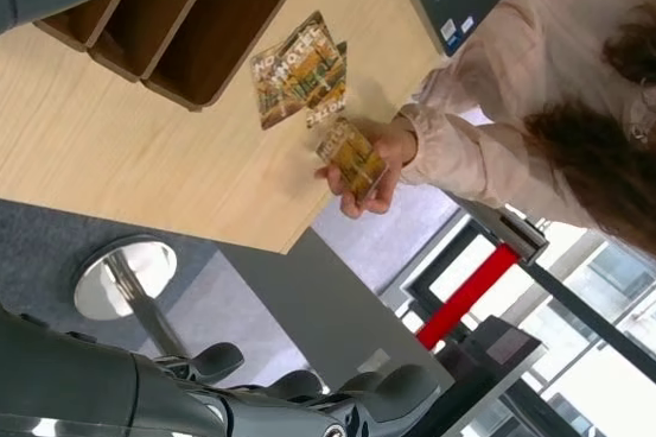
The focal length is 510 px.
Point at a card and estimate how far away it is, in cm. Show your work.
Pixel: (343, 150)
Endpoints: (329, 130), (374, 185)
Apparent size = √((374 - 329)² + (185 - 130)²) = 71 px
True size ≈ 8.3 cm
Depth = focal length × true size / apparent size = 510 × 8.3 / 71 = 59.6 cm
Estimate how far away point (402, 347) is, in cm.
102.5
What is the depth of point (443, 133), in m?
0.659
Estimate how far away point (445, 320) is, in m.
1.151
